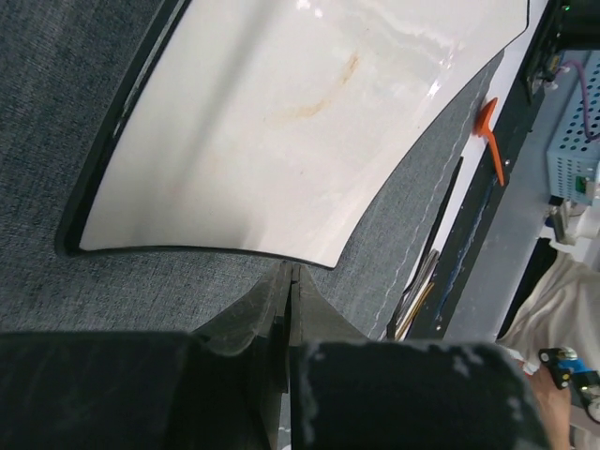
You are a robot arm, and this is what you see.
Could you estimate how far the point at column 258, row 158 is from the camera?
15.9 centimetres

How far from the camera would you say the point at column 0, row 198 is?
11.8 centimetres

What's the depth to the point at column 470, row 256?
50.8 centimetres

